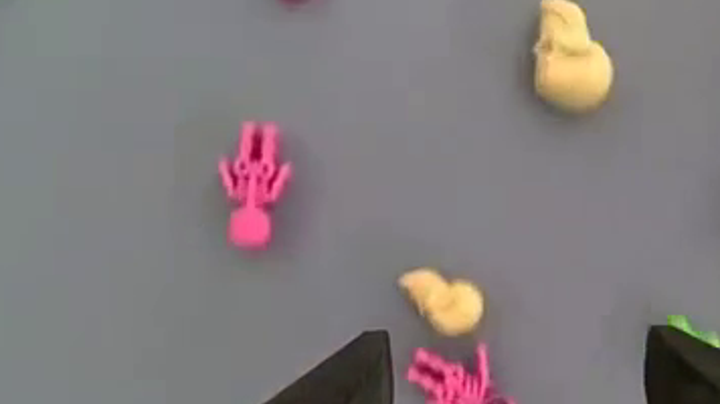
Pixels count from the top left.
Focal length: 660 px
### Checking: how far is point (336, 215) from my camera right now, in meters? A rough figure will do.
0.20

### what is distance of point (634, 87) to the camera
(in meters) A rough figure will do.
0.20

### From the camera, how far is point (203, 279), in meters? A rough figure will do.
0.19

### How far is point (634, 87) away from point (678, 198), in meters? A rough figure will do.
0.04

